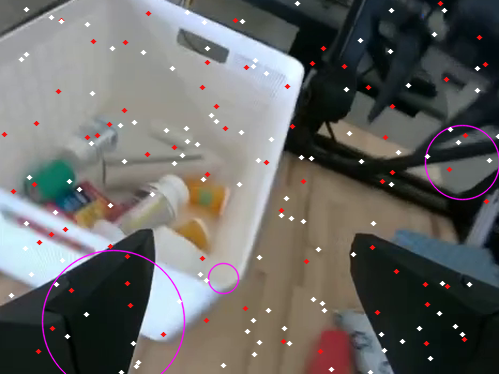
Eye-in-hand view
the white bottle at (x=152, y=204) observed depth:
17.2 inches
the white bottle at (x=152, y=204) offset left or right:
3.9 inches to the left
